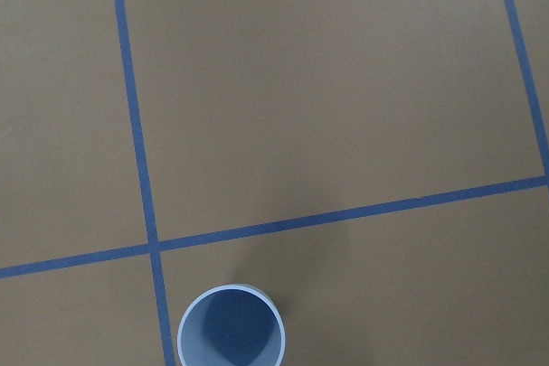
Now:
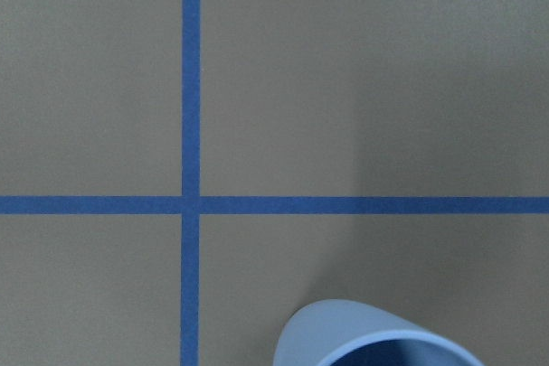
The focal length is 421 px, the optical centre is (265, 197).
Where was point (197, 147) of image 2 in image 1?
[153, 215]
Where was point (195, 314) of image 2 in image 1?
[165, 308]
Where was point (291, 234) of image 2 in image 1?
[212, 254]
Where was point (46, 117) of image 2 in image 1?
[70, 213]
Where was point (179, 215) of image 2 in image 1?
[148, 254]
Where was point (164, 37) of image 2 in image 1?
[126, 158]
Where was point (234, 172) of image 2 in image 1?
[175, 225]
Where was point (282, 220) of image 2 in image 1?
[206, 247]
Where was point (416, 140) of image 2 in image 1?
[275, 189]
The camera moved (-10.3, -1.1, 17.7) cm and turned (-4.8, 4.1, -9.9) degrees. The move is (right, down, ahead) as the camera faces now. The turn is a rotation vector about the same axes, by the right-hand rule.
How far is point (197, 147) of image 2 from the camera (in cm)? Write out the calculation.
In image 1: (153, 215)
Lens distortion: small
With the camera's turn undone = (153, 215) rotated by (4.8, -4.1, 9.9) degrees = (122, 157)
Shift in x = 122 - 197 = -75 px
Pixels from centre = 122 - 265 = -143 px
Depth = (focal length * move right - pixels from centre * move ahead) / shift = (421 * (-10.3) - (-143) * 17.7) / (-75) = (-4336.3 - (-2531.1)) / (-75) = -1805.2 / (-75) = 24.1 cm
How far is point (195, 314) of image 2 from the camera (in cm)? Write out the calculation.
In image 1: (165, 308)
Lens distortion: small
With the camera's turn undone = (165, 308) rotated by (4.8, -4.1, 9.9) degrees = (120, 252)
Shift in x = 120 - 195 = -75 px
Pixels from centre = 120 - 265 = -145 px
Depth = (focal length * move right - pixels from centre * move ahead) / shift = (421 * (-10.3) - (-145) * 17.7) / (-75) = (-4336.3 - (-2566.5)) / (-75) = -1769.8 / (-75) = 23.6 cm
